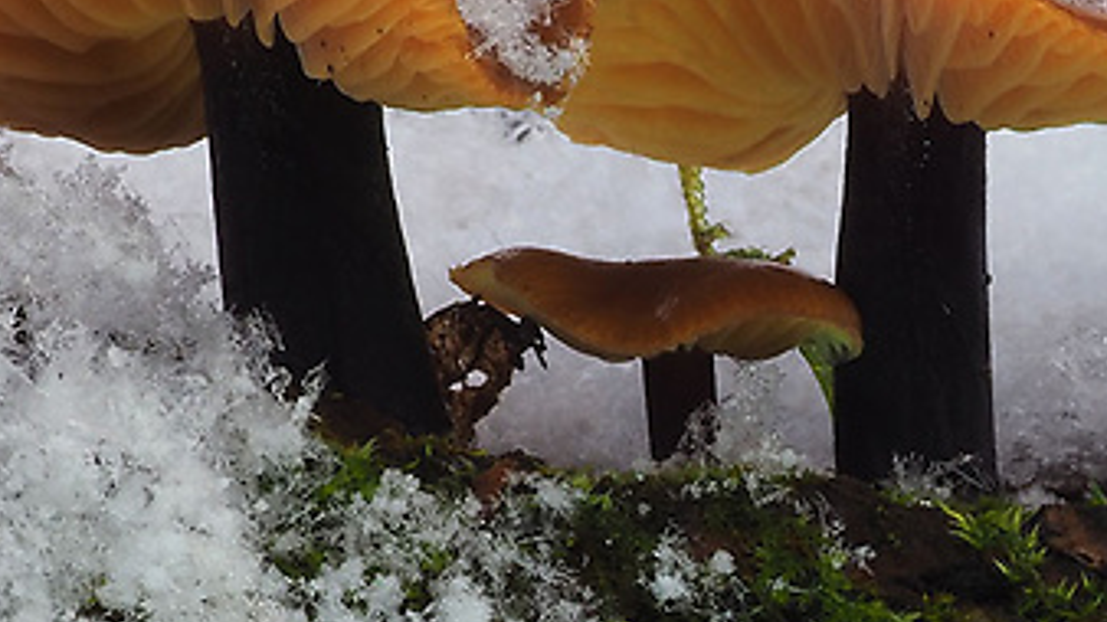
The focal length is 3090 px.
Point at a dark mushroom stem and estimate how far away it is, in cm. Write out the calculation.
Location: (312, 227)
Edge pixels: (221, 21), (411, 430)
Span in the image = √((411 - 221)² + (430 - 21)²) = 451 px
Physical span ≈ 2.3 cm
Depth = focal length · physical span / span in the image = 3090 · 2.3 / 451 = 15.8 cm
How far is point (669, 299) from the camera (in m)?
0.157
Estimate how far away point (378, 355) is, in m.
0.159
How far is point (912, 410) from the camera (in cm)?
16.3
